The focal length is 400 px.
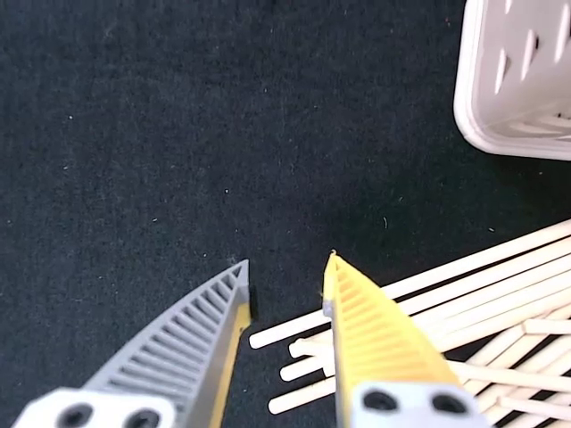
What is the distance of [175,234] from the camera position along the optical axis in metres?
0.17

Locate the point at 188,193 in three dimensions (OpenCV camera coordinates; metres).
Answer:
(-0.036, -0.006, 0.166)

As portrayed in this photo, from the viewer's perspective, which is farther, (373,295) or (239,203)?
(239,203)

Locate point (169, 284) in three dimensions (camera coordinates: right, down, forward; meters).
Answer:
(-0.044, 0.031, 0.167)

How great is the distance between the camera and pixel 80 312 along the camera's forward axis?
170mm

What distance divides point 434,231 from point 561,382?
7.5cm

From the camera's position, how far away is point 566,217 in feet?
0.52

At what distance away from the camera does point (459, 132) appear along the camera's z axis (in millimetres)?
160

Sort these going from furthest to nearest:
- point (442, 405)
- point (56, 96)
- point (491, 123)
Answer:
point (56, 96), point (491, 123), point (442, 405)

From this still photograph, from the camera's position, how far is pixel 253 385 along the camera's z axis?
0.17 m

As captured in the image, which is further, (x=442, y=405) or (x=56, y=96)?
(x=56, y=96)

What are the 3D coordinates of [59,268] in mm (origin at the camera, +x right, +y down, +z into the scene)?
(-90, 25, 169)

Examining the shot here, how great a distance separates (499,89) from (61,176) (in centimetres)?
16.6

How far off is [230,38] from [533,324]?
163 millimetres

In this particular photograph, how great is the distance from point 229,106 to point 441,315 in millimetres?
118

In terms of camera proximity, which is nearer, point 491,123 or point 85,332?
point 491,123

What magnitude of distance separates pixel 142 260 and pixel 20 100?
0.271 feet

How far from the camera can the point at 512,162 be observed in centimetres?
16.0

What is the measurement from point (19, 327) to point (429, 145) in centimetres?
18.5

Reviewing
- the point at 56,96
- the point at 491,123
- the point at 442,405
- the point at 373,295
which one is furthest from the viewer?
the point at 56,96

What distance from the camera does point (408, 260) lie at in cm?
16.3

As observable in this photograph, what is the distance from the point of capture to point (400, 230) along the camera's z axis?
0.533 ft

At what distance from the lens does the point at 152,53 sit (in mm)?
164
